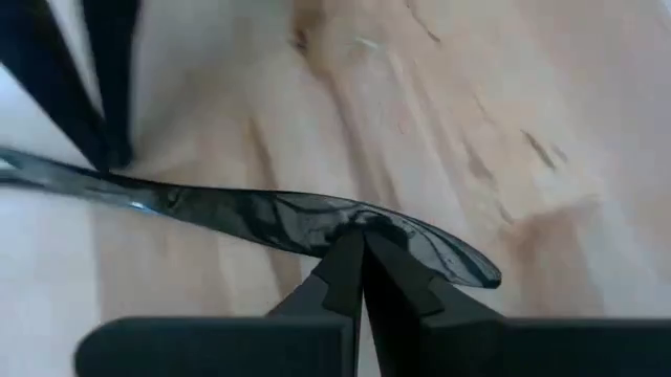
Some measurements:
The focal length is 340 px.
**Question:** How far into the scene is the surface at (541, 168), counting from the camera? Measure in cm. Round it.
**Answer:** 12 centimetres

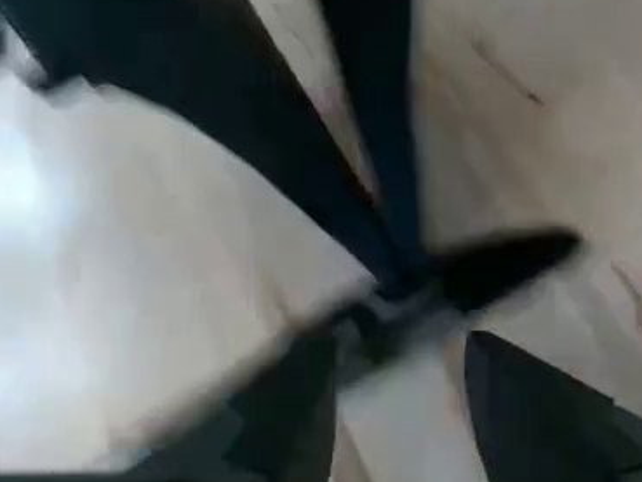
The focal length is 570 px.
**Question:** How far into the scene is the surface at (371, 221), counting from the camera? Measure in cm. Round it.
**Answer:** 12 centimetres

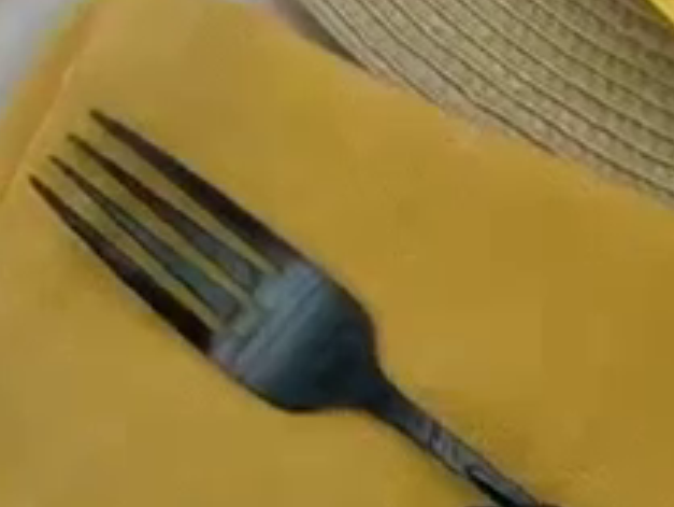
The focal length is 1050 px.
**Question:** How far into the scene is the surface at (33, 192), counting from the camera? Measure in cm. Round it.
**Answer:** 21 centimetres

